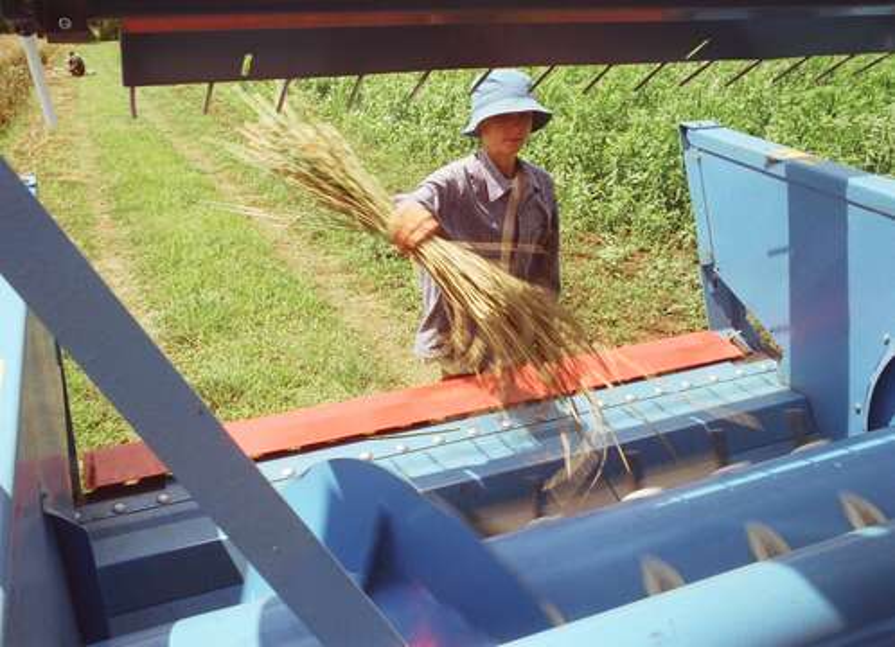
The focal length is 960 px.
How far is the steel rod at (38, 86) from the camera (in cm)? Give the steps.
Opposite edges: (28, 35), (53, 128)
True size: about 11.1 cm
Size in pixels = sqrt((53 - 28)^2 + (128 - 35)^2) = 96 px
Distance = focal length * true size / size in pixels = 960 * 11.1 / 96 = 111.0 cm
